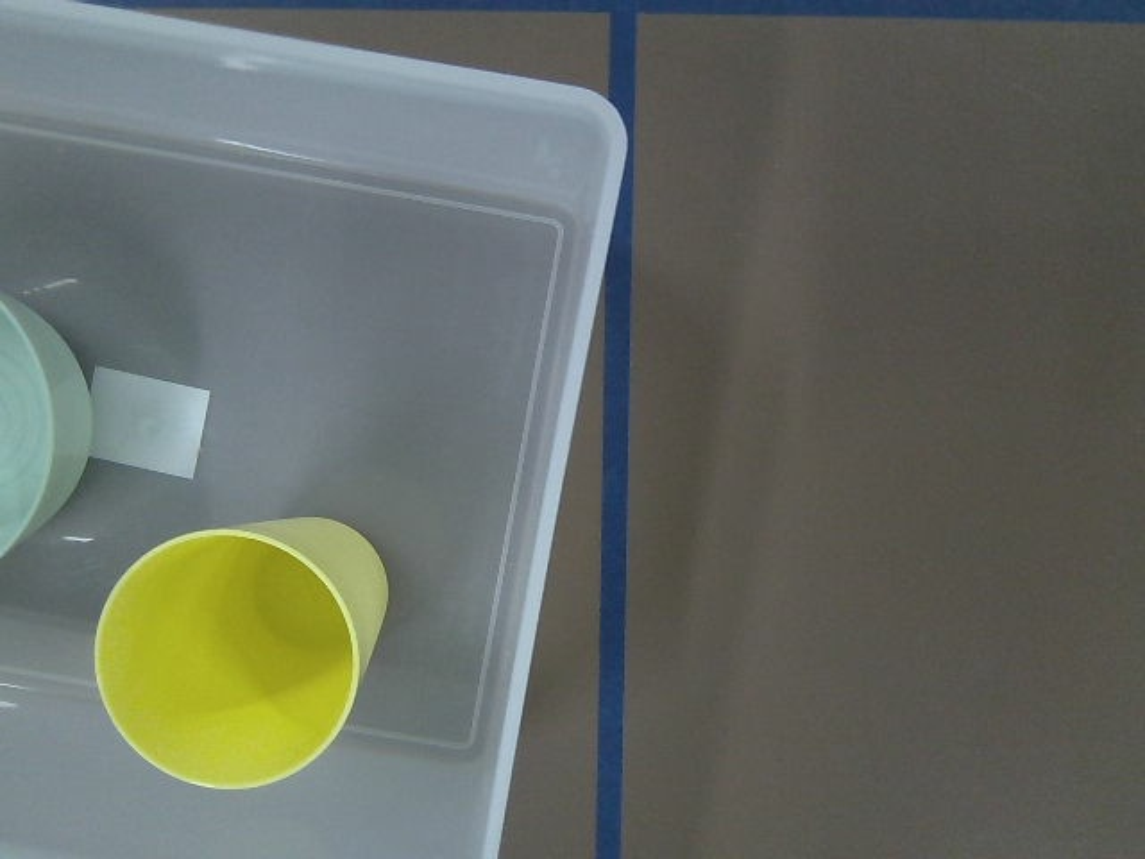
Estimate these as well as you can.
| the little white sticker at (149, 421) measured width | 4 cm |
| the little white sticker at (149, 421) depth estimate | 32 cm |
